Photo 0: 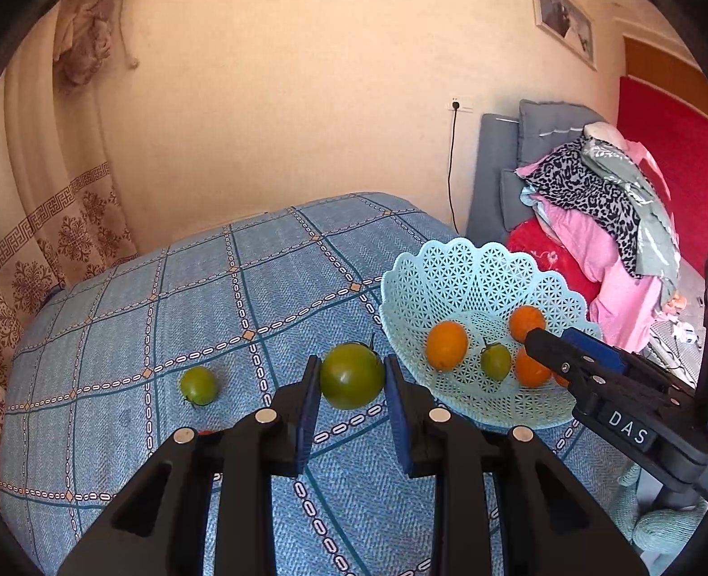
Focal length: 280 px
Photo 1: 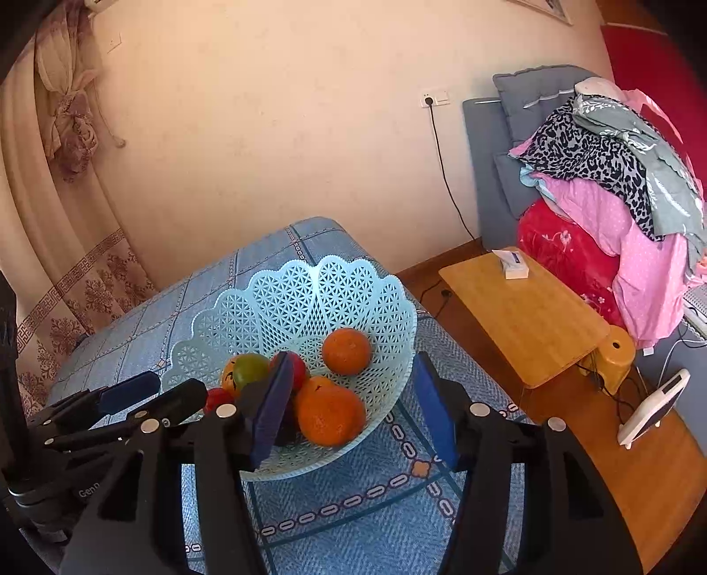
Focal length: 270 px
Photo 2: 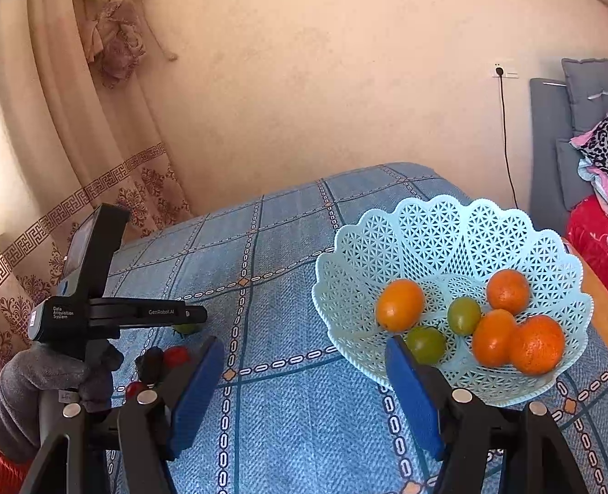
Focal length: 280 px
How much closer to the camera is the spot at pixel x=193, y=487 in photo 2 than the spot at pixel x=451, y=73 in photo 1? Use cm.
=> 81.1
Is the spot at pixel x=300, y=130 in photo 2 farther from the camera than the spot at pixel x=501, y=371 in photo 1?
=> yes
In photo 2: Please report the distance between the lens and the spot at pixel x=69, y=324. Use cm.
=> 13.1
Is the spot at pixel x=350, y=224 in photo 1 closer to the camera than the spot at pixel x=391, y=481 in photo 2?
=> no
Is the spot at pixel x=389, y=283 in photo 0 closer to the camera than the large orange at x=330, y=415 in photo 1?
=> no
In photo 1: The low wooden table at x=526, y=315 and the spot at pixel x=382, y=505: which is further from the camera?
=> low wooden table at x=526, y=315
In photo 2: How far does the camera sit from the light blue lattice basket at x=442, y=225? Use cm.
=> 25.9
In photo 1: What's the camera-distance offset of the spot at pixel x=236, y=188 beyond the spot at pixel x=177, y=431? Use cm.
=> 92.7
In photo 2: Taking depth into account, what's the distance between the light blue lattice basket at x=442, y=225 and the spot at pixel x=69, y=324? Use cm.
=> 32.8
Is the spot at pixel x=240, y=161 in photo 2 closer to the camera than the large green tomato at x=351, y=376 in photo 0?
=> no
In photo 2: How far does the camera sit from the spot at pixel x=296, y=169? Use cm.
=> 114.2
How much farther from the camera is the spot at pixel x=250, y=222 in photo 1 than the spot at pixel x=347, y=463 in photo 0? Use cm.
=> 91.3
